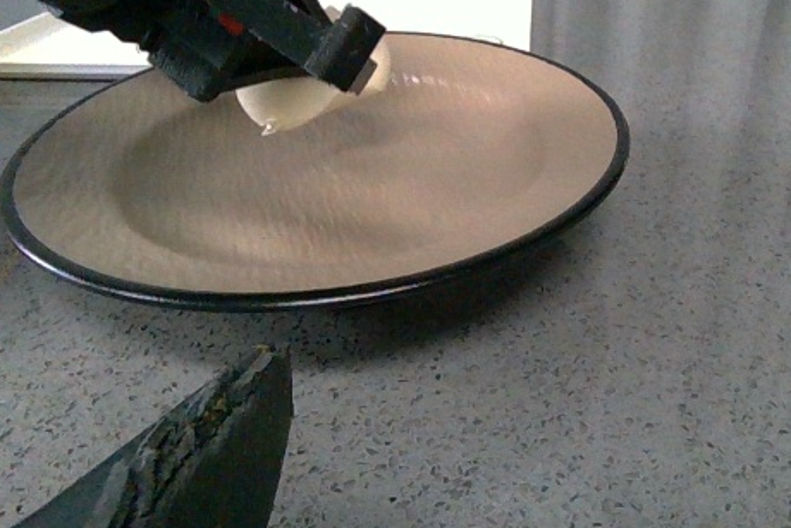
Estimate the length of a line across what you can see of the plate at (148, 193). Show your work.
Physical size ≈ 20.6 cm
Edges: (5, 224), (626, 131)
Size in the image = √((626 - 5)² + (224 - 131)²) = 628 px
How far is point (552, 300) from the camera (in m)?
0.247
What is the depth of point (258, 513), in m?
0.090
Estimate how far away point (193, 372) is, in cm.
21.4
